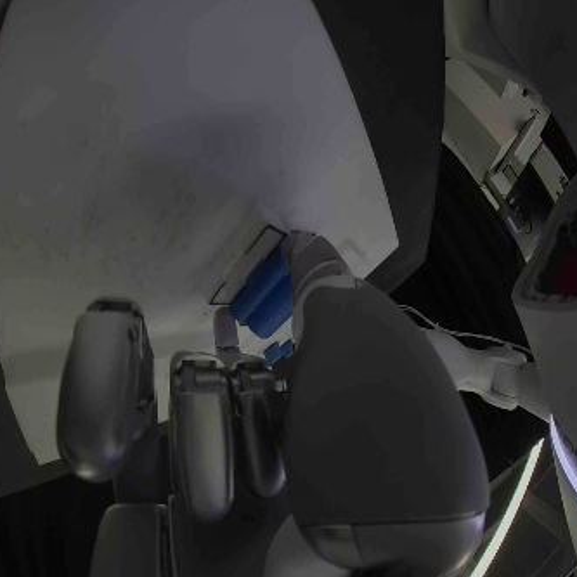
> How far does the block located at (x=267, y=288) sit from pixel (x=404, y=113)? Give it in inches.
5.1in.
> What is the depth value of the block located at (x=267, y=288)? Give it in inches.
5.9in.
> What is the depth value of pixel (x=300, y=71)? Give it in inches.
3.3in.
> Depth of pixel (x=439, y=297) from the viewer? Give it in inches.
41.0in.
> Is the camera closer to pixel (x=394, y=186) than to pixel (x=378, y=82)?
No.
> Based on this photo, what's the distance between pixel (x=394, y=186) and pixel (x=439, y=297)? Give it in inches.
42.7in.
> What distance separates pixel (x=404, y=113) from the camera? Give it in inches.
5.1in.
